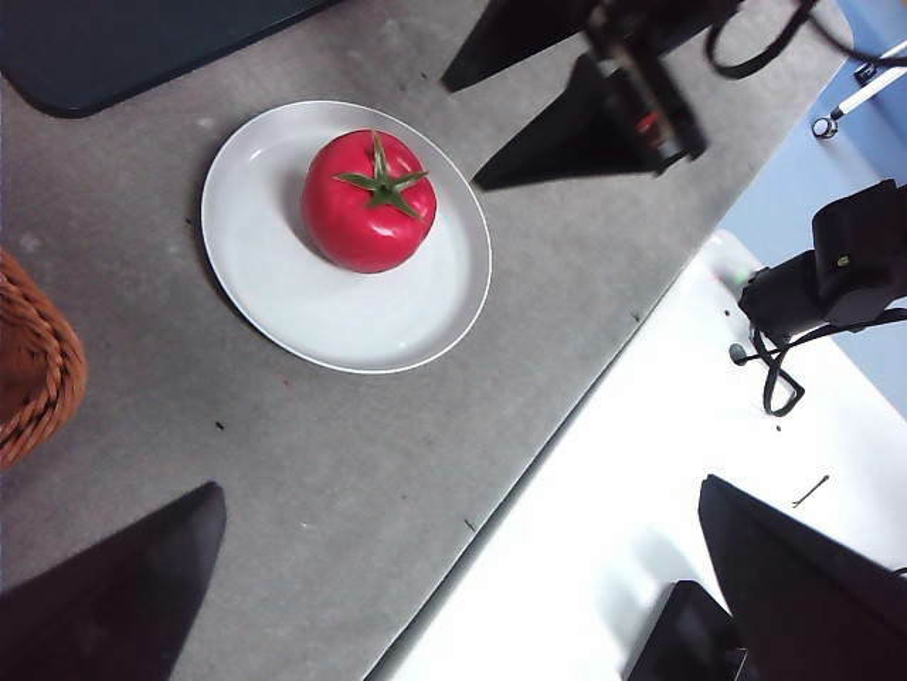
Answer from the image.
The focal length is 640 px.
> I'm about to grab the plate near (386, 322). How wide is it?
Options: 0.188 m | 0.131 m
0.188 m
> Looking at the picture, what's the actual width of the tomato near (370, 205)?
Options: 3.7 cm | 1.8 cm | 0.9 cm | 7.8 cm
7.8 cm
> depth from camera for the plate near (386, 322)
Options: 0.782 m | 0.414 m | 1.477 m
0.414 m
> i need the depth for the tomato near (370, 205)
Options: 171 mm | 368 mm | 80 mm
368 mm
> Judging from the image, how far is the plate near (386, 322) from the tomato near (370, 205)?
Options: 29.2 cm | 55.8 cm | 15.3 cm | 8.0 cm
8.0 cm
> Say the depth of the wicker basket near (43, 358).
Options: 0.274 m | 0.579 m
0.274 m
